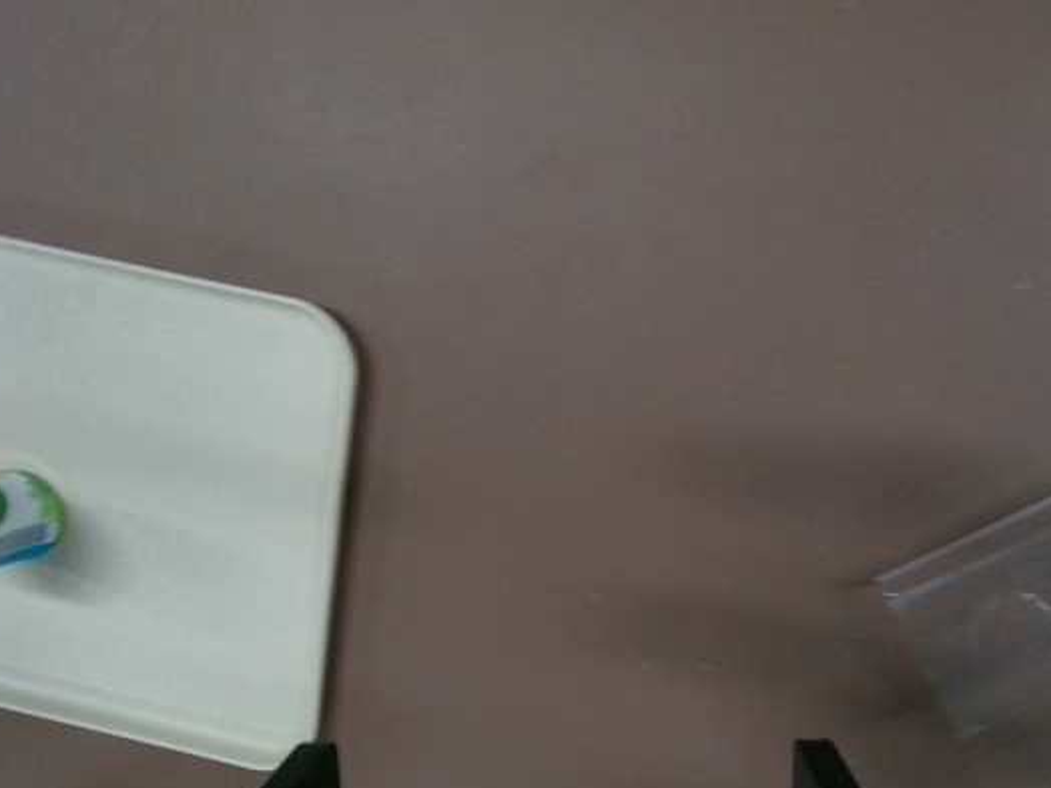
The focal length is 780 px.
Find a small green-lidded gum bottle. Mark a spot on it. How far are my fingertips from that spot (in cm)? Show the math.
Where the fingertips would meet: pixel (570, 747), depth ≈ 15.5 cm
Small green-lidded gum bottle: pixel (15, 506), depth ≈ 39.9 cm
Forward = object depth - fingertip depth = 39.9 - 15.5 = 24.4 cm
Right of the fingertips ≈ -30.5 cm
Down from the fingertips ≈ -4.1 cm
Total distance = √(forward² + right² + down²) = √(24.4² + (-30.5)² + (-4.1)²) = 39.3 cm
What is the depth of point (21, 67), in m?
0.37
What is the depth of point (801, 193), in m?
0.35
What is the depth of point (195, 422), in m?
0.40
